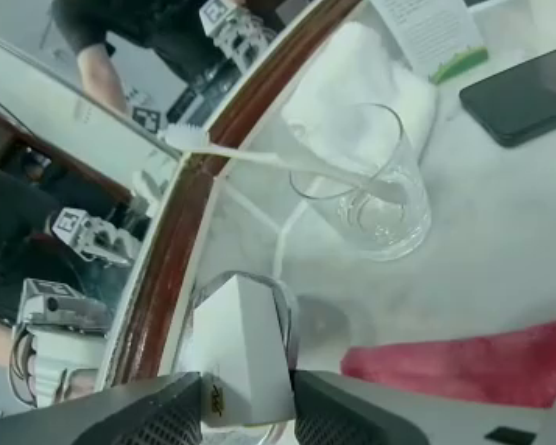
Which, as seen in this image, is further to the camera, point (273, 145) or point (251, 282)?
point (273, 145)

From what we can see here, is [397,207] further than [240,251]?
No

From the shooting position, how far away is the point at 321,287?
0.669 ft

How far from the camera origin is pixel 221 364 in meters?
0.10

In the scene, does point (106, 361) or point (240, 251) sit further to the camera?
point (240, 251)

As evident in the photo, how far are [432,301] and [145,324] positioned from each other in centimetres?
19.0

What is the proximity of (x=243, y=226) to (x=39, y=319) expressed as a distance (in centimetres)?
27.2

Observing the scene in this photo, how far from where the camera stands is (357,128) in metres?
0.20

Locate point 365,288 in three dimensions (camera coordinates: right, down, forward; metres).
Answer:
(0.070, 0.051, 0.178)

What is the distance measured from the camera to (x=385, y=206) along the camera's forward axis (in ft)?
0.55

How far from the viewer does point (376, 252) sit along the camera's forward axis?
0.18 m

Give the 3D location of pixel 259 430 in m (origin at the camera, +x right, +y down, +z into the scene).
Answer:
(-0.006, 0.094, 0.082)

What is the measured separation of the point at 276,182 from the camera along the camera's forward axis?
23.1 centimetres

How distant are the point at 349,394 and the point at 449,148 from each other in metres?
0.21

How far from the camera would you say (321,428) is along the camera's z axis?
7.5 cm

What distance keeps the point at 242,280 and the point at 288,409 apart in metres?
0.07

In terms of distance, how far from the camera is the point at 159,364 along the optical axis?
0.395ft
